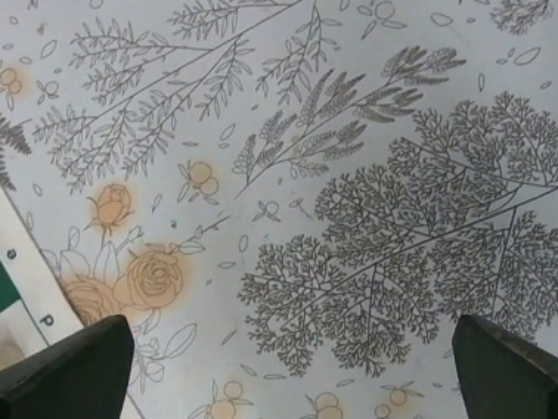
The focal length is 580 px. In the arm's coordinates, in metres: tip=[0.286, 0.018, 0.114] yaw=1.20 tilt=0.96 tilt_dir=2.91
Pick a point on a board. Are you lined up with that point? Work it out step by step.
Board: at (25, 310)
Where the gripper would land if lowered straight down: (339, 319)
Gap right in the picture ~ -0.148 m
Gap up in the picture ~ 0.005 m
Picture right, in the arm's axes = (cos(yaw), sin(yaw)) = (cos(1.20), sin(1.20)) = (0.362, 0.932)
Picture up, in the arm's axes = (-sin(yaw), cos(yaw)) = (-0.932, 0.362)
Move = gap right * picture right + gap up * picture up = -0.148 * (0.362, 0.932) + 0.005 * (-0.932, 0.362) = (-0.058, -0.136) m
Target = tip + move = (0.286, 0.018) + (-0.058, -0.136) = (0.228, -0.118) m
Length of the move = sqrt((-0.058)**2 + (-0.136)**2) = 0.148 m
Lined up (within 0.02 m)? 0.148 >= 0.02, so no
